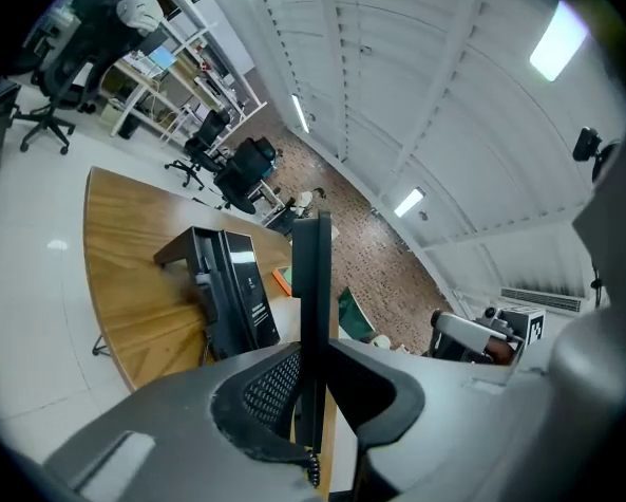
Q1. The handset near <311, 290> or the surface at <247, 312>: which one is nearer the camera?
A1. the handset near <311, 290>

Q2. The surface at <361, 206> or the surface at <292, 212>: which one is nearer the camera?
A2. the surface at <292, 212>

Q3. The surface at <174, 307> or the surface at <454, 226>: which one is nearer the camera?
A3. the surface at <174, 307>

Q4. Compute the depth of the surface at <359, 128> in camera coordinates.
A4. 8.2 ft

Q5. Where along the depth axis is the surface at <371, 128>, counting from the camera?
A5. 7.4 ft

